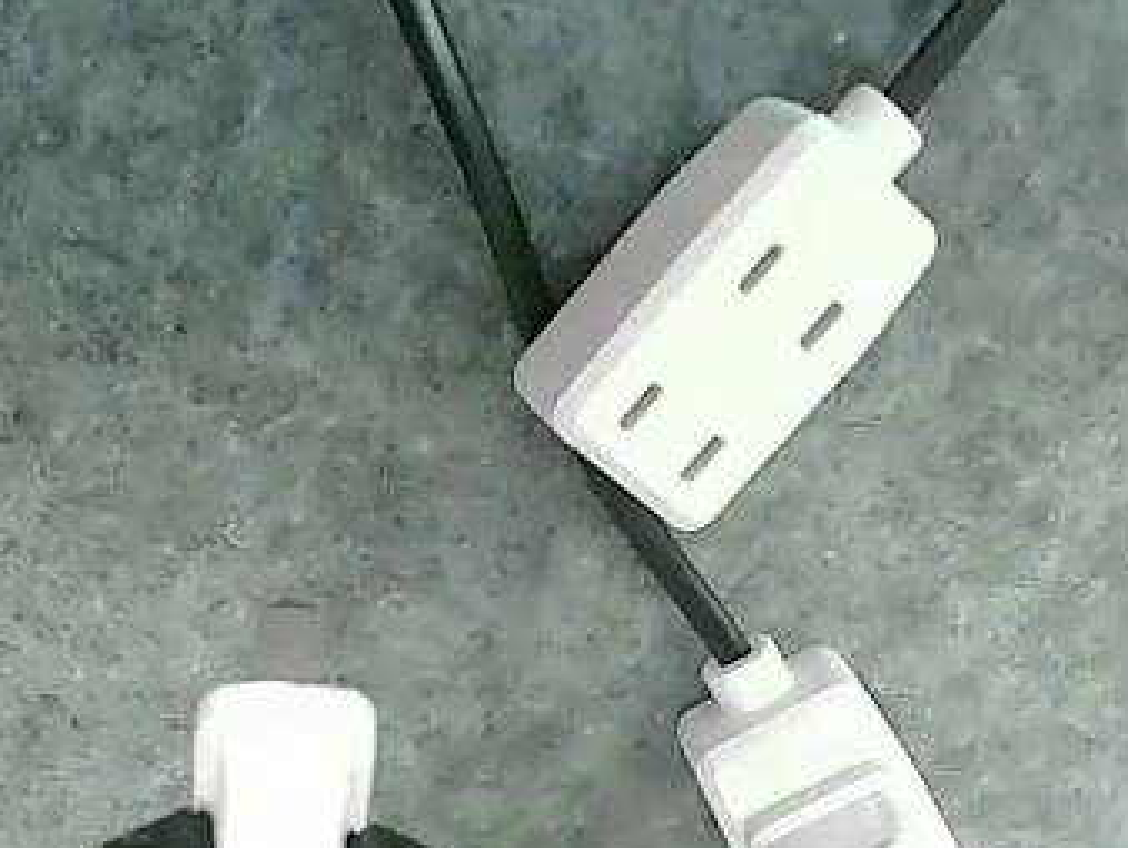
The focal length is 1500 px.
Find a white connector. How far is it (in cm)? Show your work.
Pixel: (752, 285)
Edge pixels: (595, 466), (899, 111)
Size in pixels = √((899 − 595)² + (466 − 111)²) = 467 px
Real size ≈ 5.8 cm
Distance from the camera = focal length × real size / size in pixels = 1500 × 5.8 / 467 = 18.6 cm
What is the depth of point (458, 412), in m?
0.212
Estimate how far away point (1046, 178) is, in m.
0.202
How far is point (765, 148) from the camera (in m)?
0.182
